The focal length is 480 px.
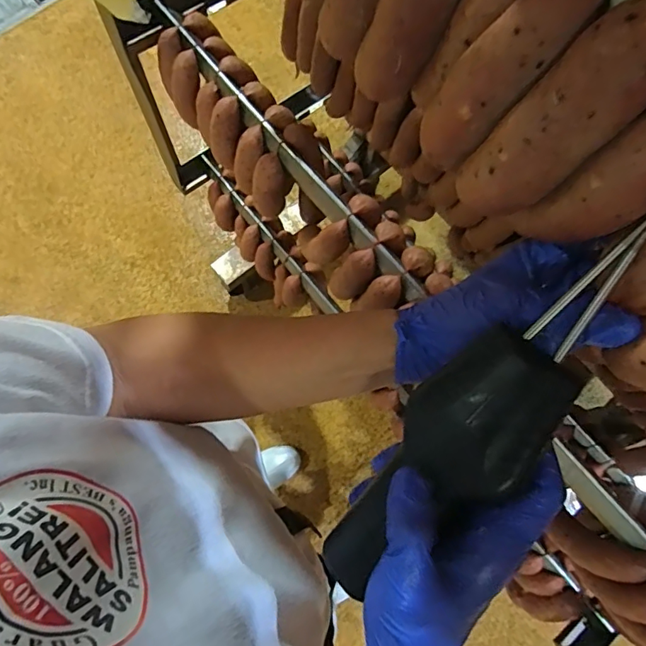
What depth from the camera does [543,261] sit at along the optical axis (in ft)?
0.919

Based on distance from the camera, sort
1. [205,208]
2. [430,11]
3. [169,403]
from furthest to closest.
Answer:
[205,208] > [169,403] > [430,11]

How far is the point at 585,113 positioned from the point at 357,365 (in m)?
0.180

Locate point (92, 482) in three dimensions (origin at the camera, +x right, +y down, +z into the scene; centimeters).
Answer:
(-10.7, 7.3, 22.5)

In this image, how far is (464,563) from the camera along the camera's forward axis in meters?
0.234

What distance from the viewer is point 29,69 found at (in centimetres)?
151.2

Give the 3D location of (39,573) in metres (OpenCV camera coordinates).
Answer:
(-0.105, 0.093, 0.181)

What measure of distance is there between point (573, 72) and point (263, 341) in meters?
0.220

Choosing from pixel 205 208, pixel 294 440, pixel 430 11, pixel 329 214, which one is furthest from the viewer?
pixel 205 208

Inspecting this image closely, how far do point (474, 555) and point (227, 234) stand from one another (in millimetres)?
1349

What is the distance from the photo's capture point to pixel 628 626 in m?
0.476

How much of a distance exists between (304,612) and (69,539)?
0.169 m

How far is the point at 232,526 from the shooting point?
0.300 m

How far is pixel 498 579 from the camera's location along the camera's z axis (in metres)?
0.234

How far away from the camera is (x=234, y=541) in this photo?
29.2 centimetres

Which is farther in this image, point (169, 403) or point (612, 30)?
point (169, 403)

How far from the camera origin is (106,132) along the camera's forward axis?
1.451m

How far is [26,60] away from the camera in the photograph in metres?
1.516

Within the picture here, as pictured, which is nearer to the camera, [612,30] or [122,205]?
[612,30]

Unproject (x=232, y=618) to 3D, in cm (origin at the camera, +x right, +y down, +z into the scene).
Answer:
(-4.2, 13.7, 22.9)

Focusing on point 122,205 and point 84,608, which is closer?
point 84,608

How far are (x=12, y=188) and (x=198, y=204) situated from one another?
548mm

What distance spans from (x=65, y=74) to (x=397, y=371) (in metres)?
1.676
